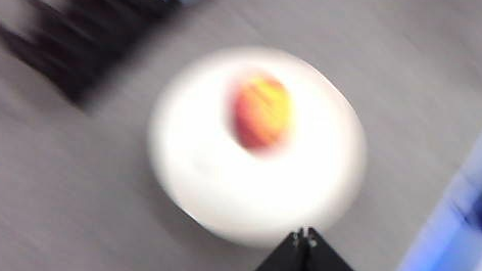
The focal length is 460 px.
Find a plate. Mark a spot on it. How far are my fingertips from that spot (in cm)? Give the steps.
Where the fingertips would meet: pixel (303, 243), depth ≈ 13.3 cm
Plate: pixel (226, 191), depth ≈ 46.1 cm
Forward = object depth − fingertip depth = 46.1 − 13.3 = 32.8 cm
Right of the fingertips ≈ -7.7 cm
Down from the fingertips ≈ 1.5 cm
Distance = √(forward² + right² + down²) = √(32.8² + (-7.7)² + 1.5²) = 33.7 cm
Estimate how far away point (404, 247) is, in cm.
43.7
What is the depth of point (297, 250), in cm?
11.4
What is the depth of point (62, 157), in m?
0.494
